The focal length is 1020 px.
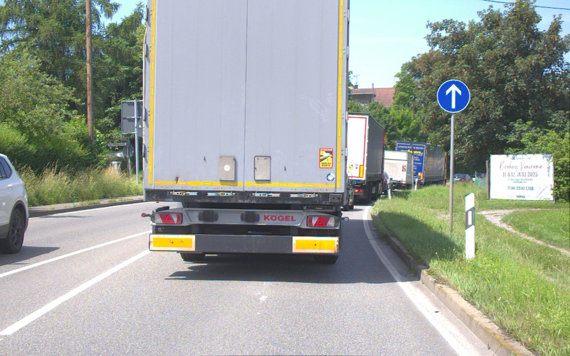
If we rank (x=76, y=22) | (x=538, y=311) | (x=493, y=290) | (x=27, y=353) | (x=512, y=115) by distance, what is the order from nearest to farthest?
(x=27, y=353)
(x=538, y=311)
(x=493, y=290)
(x=512, y=115)
(x=76, y=22)

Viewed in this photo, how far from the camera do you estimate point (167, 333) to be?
29.9 ft

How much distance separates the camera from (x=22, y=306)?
10.6 metres

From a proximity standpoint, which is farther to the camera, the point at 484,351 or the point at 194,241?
the point at 194,241

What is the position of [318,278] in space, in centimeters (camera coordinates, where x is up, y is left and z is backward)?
(-133, -46, -1315)

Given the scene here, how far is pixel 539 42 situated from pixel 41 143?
70.0ft

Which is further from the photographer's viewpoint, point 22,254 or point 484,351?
point 22,254

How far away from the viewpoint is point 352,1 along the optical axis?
496 inches

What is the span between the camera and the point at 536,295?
1033 centimetres

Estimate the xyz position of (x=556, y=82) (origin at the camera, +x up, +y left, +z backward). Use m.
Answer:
(3.83, -11.48, -42.68)

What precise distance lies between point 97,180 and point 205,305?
86.9 ft

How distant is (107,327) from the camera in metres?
9.26

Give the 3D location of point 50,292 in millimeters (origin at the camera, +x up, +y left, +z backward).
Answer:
(-1343, 2659, -11618)

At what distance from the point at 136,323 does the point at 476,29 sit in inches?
1822

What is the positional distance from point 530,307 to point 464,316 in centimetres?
70

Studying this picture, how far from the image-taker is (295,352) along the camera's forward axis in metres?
8.21

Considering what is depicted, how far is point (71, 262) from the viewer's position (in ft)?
49.2

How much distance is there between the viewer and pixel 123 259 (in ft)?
51.2

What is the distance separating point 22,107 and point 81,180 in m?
3.15

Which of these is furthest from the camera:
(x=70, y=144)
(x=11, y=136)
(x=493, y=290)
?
(x=70, y=144)

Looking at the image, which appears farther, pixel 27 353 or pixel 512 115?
pixel 512 115

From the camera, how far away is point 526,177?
130 feet

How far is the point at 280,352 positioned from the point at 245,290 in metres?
3.92
